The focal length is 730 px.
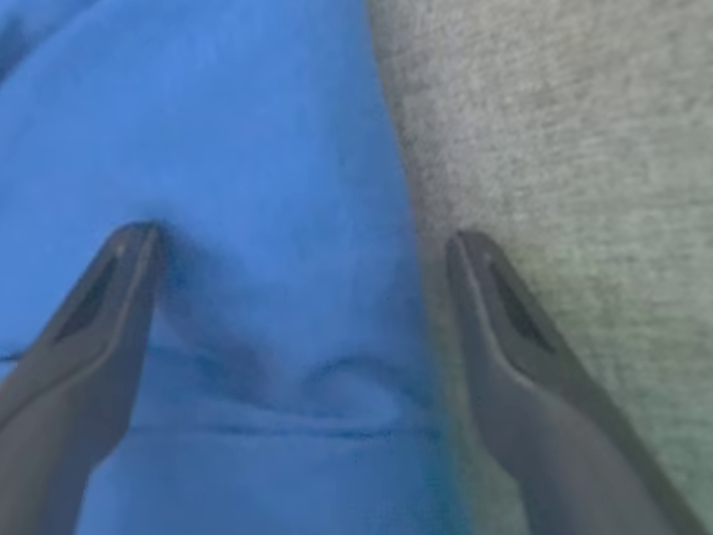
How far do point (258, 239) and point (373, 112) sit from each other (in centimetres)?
2.5

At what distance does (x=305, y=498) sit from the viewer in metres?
0.108

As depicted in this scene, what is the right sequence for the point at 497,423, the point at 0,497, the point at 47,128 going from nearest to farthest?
the point at 0,497
the point at 497,423
the point at 47,128

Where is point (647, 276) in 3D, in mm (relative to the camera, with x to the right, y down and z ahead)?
(35, 1, 93)

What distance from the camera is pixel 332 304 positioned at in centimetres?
10.5

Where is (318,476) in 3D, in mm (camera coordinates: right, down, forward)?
(-5, 29, 108)

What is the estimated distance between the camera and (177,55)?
0.105 meters

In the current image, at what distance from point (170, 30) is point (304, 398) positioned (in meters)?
0.058

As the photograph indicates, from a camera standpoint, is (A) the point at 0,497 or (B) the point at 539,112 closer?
(A) the point at 0,497

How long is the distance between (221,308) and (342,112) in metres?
0.034

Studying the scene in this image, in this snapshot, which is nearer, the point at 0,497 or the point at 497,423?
the point at 0,497

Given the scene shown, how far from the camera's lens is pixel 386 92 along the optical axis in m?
0.115

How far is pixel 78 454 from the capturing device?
0.254ft

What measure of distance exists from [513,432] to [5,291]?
0.279 ft

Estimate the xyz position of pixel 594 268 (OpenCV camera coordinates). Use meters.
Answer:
(0.030, 0.000, 0.097)

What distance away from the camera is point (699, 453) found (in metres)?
0.093

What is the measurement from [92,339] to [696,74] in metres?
0.075

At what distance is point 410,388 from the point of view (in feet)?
0.357

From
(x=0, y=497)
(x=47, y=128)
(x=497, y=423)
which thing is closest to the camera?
(x=0, y=497)

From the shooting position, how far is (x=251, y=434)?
110 mm

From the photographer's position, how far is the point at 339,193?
0.336 ft

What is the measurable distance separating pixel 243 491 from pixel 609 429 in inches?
2.17
